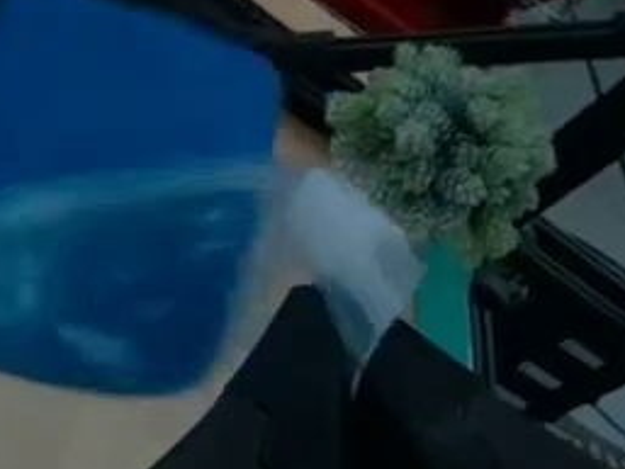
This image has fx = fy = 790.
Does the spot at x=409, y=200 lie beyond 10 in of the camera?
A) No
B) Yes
B)
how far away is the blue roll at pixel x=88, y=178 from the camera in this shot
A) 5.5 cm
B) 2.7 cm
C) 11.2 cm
C)
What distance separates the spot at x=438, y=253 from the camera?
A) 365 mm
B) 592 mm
B)
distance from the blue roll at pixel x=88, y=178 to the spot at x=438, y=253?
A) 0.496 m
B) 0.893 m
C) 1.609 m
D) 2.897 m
A)
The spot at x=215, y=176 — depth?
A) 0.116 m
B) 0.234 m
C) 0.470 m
A)
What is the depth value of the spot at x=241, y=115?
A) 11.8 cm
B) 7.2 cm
A)
